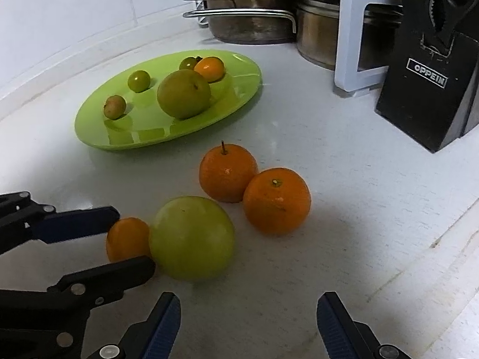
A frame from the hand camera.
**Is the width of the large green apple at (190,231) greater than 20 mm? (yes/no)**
yes

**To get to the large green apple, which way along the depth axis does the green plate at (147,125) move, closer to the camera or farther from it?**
closer

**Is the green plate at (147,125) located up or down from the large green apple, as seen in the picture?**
up

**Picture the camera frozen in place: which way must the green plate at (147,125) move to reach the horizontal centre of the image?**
right

